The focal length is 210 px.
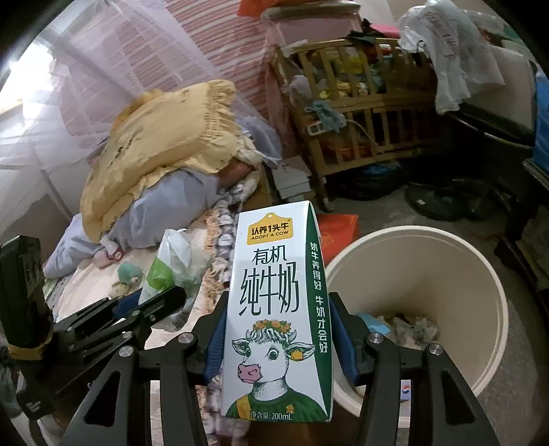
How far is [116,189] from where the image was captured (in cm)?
44.8

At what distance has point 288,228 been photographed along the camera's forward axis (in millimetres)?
117

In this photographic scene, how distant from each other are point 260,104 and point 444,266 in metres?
1.451

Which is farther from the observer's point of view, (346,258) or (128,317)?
(346,258)

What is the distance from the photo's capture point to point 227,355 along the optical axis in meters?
0.087

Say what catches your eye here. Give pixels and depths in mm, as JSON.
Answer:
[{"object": "bin", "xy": [446, 260], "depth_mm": 245}, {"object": "milk carton", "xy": [274, 308], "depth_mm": 93}]

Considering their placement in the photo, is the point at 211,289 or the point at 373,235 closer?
the point at 373,235

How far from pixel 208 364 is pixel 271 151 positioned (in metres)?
0.724

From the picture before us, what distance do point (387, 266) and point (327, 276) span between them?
121mm

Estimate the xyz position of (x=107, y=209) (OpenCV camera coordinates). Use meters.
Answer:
(-0.540, -0.109, 0.512)

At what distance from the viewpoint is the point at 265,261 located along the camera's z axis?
4.32 inches

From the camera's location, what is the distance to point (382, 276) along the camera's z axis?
0.323 m

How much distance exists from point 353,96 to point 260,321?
956mm

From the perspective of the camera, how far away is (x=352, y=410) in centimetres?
14.3

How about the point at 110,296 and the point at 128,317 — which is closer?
the point at 128,317

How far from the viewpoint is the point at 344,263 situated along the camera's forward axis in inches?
11.02

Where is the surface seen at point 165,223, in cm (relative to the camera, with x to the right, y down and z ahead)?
(-24.9, -4.6, 42.9)

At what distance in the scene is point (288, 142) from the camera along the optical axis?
1.326 m
